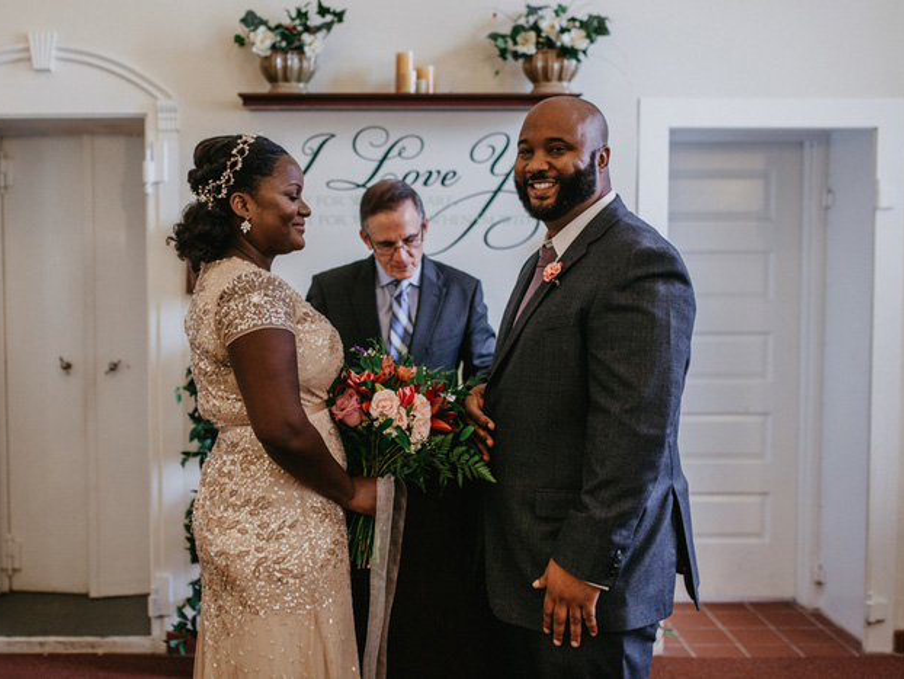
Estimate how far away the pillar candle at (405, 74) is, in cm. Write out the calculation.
Opposite edges: (406, 50), (405, 93)
True span ≈ 18.1 cm
Apparent span = √((406 - 405)² + (93 - 50)²) = 43 px
Focal length ≈ 810 px
Depth = focal length × true span / apparent span = 810 × 18.1 / 43 = 341.0 cm
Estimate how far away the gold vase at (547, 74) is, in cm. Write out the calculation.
Opposite edges: (521, 65), (580, 65)
True span ≈ 24.9 cm
Apparent span = 580 - 521 = 59 px
Depth = focal length × true span / apparent span = 810 × 24.9 / 59 = 341.8 cm
